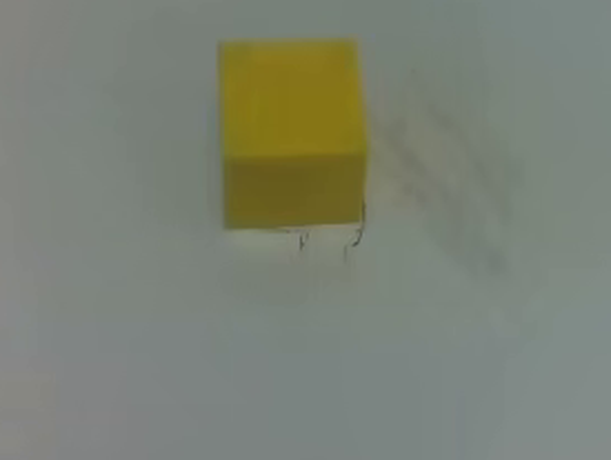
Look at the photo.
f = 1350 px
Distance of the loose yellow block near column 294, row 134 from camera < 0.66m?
Yes.

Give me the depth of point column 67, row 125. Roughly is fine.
0.40m.

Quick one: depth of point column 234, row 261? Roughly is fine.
0.38m.

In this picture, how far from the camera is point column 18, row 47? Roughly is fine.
0.41m.

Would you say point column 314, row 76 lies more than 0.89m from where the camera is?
No.

